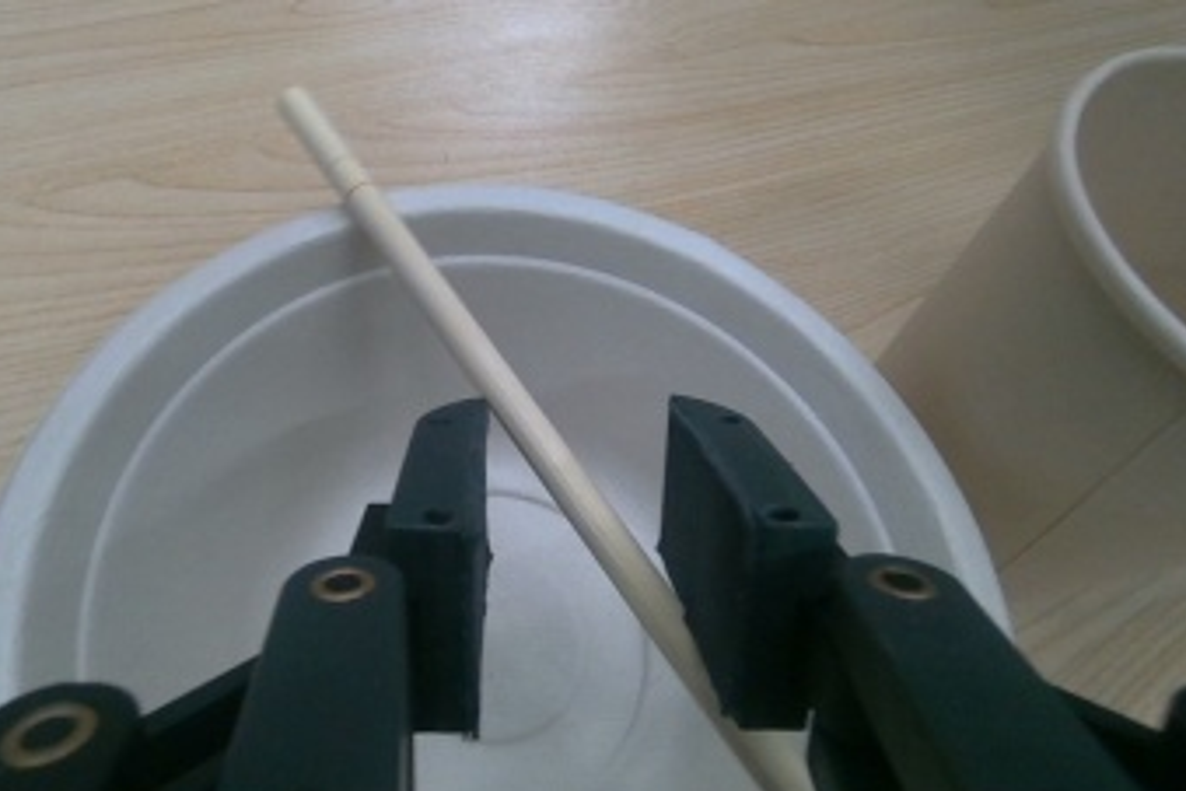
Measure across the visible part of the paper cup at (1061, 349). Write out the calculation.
True size: about 6.5 cm
Opposite edges: (1061, 113), (1061, 547)
Apparent size = 547 - 113 = 434 px
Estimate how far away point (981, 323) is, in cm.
11.4
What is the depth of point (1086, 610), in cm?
16.6
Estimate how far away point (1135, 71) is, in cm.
11.3
